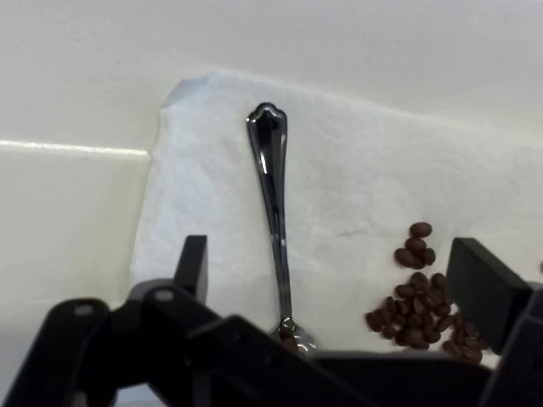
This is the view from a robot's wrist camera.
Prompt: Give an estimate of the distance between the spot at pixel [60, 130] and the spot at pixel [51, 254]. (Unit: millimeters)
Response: Somewhere around 64 millimeters.

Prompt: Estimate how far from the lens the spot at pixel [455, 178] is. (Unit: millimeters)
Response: 238 millimeters, roughly.

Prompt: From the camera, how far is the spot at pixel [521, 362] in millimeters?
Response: I'd say 87 millimeters.

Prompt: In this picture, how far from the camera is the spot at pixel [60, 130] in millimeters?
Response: 211 millimeters or so.

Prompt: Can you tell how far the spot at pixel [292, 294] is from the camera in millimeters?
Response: I'd say 242 millimeters.

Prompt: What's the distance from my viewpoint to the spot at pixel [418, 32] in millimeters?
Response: I'd estimate 220 millimeters.

